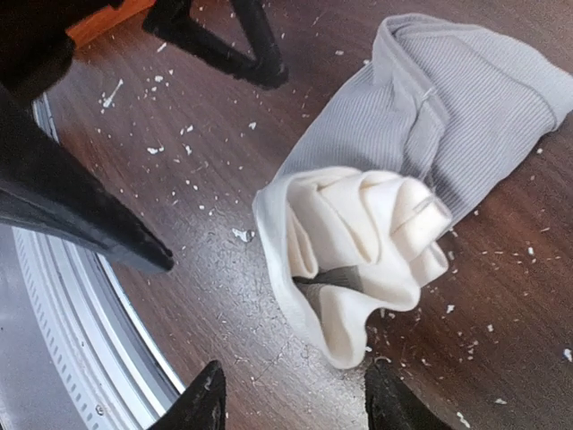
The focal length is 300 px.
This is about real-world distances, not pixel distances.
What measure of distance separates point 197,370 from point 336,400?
0.089m

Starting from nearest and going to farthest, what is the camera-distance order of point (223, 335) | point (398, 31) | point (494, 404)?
1. point (494, 404)
2. point (398, 31)
3. point (223, 335)

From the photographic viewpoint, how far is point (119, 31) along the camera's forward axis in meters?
0.271

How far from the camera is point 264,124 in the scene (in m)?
0.177

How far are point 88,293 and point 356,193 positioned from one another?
24.0cm

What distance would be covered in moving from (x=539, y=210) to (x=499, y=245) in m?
0.029

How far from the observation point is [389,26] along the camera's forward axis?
0.135 metres

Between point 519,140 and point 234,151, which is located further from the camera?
point 234,151

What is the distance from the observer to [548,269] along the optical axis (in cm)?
11.1

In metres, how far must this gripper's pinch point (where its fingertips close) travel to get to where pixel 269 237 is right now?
0.053

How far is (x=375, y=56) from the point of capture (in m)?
0.139

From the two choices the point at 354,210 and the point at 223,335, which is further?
the point at 223,335

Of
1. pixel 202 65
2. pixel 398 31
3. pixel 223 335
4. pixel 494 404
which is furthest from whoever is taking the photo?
pixel 202 65

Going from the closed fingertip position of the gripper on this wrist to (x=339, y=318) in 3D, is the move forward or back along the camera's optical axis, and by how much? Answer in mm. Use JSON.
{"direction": "forward", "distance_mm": 19}

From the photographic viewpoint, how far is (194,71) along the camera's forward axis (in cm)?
20.8

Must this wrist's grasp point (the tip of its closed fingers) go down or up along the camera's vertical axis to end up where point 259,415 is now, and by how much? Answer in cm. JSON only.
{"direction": "down", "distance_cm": 6.4}

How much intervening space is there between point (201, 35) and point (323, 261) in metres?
0.123

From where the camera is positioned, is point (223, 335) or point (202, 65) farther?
point (202, 65)

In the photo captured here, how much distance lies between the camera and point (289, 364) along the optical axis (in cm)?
15.0

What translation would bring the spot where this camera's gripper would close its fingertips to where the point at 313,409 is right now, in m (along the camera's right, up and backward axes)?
(0.011, -0.052, -0.049)

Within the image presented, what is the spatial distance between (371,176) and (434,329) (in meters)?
0.083

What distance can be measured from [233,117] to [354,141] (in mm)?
90

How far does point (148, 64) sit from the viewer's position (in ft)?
0.766

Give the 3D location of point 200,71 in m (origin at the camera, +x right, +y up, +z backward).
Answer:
(-0.067, 0.106, -0.206)

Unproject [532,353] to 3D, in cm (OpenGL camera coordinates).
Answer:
(12.0, -7.0, -10.7)

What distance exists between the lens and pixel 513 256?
11.9cm

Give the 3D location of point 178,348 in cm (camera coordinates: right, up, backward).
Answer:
(-7.3, -8.8, -17.7)
